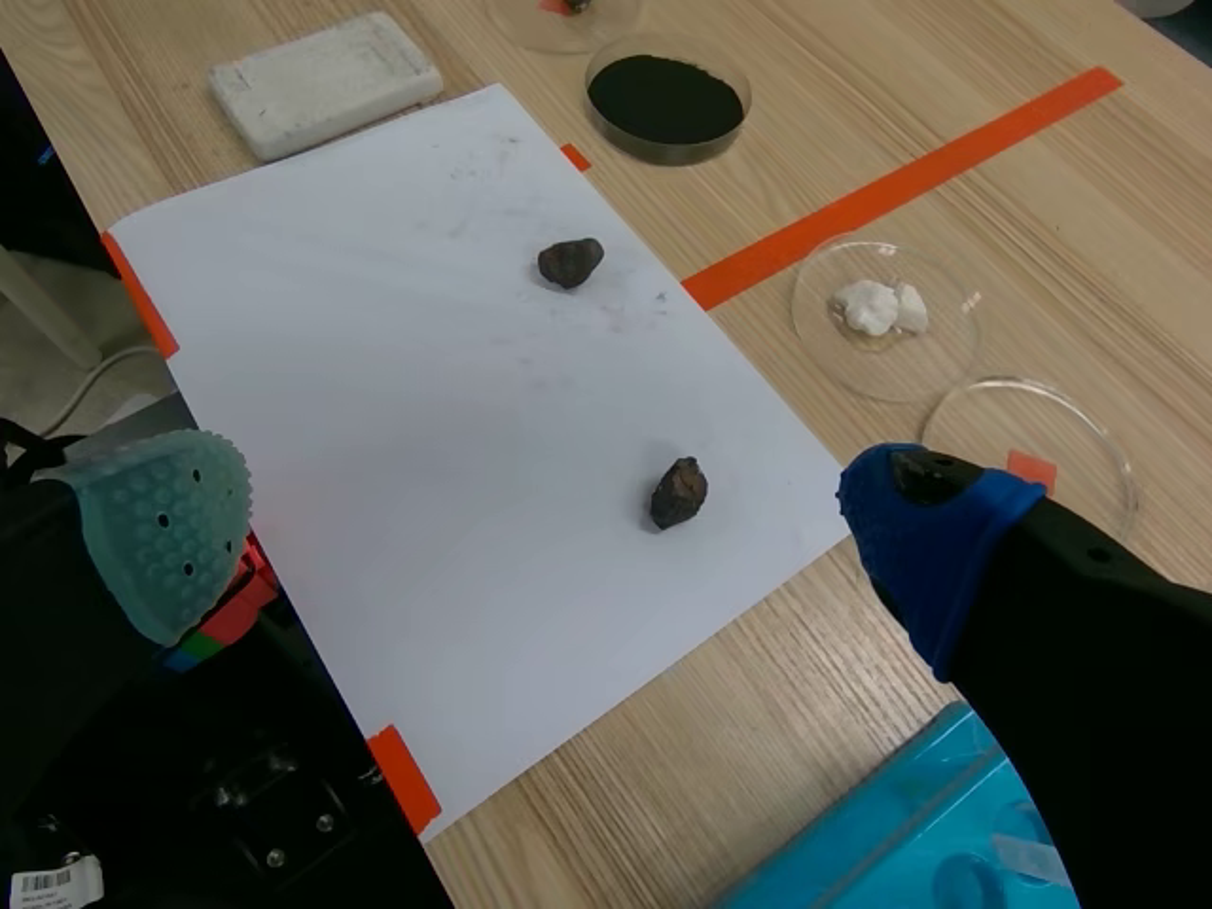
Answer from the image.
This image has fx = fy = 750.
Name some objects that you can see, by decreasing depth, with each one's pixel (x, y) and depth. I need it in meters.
clear glass petri dish: [703, 53], 0.415 m
dark green powder: [654, 99], 0.392 m
white rectangular block: [319, 88], 0.362 m
white chunk: [911, 317], 0.336 m
clear glass petri dish: [902, 368], 0.334 m
white chunk: [870, 307], 0.332 m
dark brown rock: [569, 266], 0.330 m
clear glass petri dish: [1002, 423], 0.325 m
white paper sheet: [508, 472], 0.303 m
dark brown rock: [680, 493], 0.282 m
blue plastic container: [947, 822], 0.244 m

